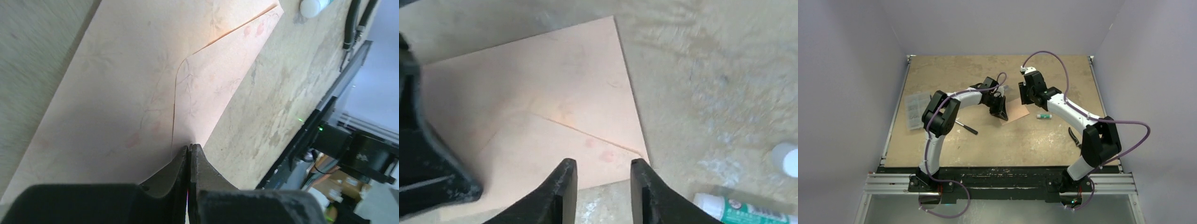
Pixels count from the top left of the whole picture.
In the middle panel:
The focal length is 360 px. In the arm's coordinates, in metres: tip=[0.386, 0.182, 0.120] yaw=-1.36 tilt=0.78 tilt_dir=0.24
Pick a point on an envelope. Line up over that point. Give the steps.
Envelope: at (573, 98)
Spot straight below the gripper: (608, 159)
Gap right in the image ≈ -0.024 m
Gap up in the image ≈ 0.044 m
Image right, in the arm's axes = (cos(yaw), sin(yaw)) = (cos(-1.36), sin(-1.36)) = (0.209, -0.978)
Image up, in the arm's axes = (-sin(yaw), cos(yaw)) = (0.978, 0.209)
Move = gap right × image right + gap up × image up = -0.024 × (0.209, -0.978) + 0.044 × (0.978, 0.209) = (0.038, 0.033) m
Target = tip + move = (0.386, 0.182) + (0.038, 0.033) = (0.424, 0.215) m
Length of the move = √(0.038² + 0.033²) = 0.050 m
Lined up to begin with (within 0.02 m)? 0.050 ≥ 0.02, so no
